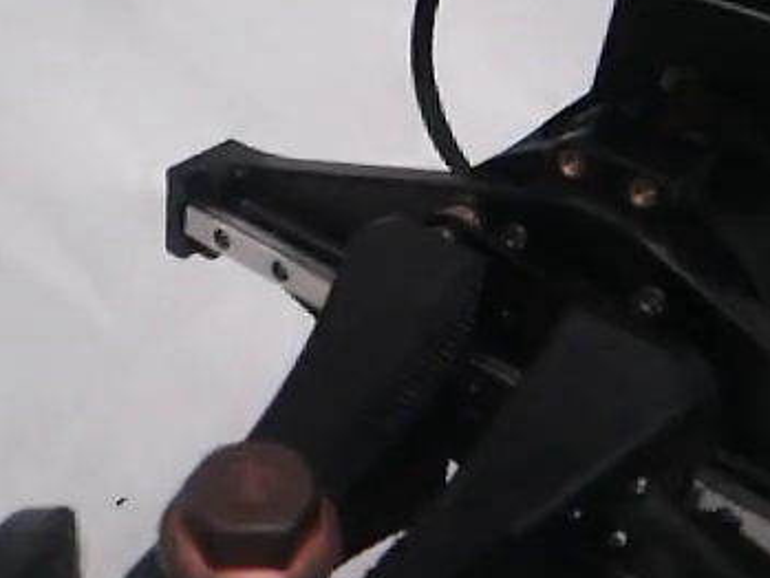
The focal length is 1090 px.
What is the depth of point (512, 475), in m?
0.137
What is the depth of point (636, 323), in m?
0.160
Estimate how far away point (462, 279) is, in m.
0.164
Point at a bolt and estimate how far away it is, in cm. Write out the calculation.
Position in the image: (250, 501)
Edges: (175, 505), (318, 505)
Span in the image = 318 - 175 = 143 px
True span ≈ 1.5 cm
Distance = focal length * true span / span in the image = 1090 * 1.5 / 143 = 11.4 cm
